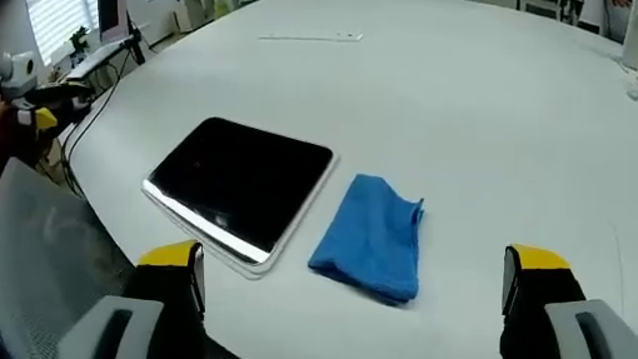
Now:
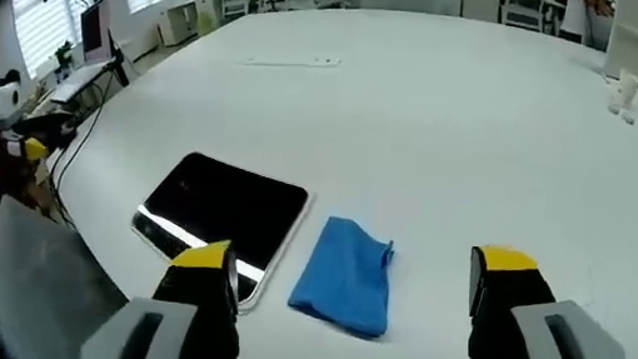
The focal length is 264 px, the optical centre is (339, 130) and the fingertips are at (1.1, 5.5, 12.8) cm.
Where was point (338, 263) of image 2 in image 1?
[365, 221]
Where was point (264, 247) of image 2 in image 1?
[284, 206]
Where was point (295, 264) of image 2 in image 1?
[319, 222]
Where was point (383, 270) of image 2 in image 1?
[413, 230]
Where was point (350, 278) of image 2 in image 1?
[378, 237]
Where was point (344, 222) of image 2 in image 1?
[372, 179]
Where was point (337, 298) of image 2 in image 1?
[363, 259]
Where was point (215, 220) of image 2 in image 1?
[232, 183]
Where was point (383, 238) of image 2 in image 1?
[411, 198]
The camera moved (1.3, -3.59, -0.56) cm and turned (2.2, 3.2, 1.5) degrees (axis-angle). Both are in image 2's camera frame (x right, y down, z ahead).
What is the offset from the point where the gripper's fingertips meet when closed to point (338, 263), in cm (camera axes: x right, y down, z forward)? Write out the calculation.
In image 1: (365, 221)
Lens distortion: too large to triangulate
Depth by eye ≈ 21.8 cm
Right of the camera ≈ 0.0 cm
Down from the camera ≈ 12.1 cm
Offset = (right, down, depth) - fingertips = (0.0, 12.1, 21.8) - (1.1, 5.5, 12.8) = (-1.1, 6.6, 9.0) cm
If I closed now, would that point be between the fingertips? no
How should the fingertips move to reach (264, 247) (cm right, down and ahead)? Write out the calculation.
In image 1: (284, 206)
Lens distortion: too large to triangulate
Depth by eye ≈ 24.6 cm
Right of the camera ≈ -7.7 cm
Down from the camera ≈ 12.1 cm
Offset = (right, down, depth) - fingertips = (-7.7, 12.1, 24.6) - (1.1, 5.5, 12.8) = (-8.8, 6.6, 11.8) cm
If I closed now, would that point be between the fingertips? no
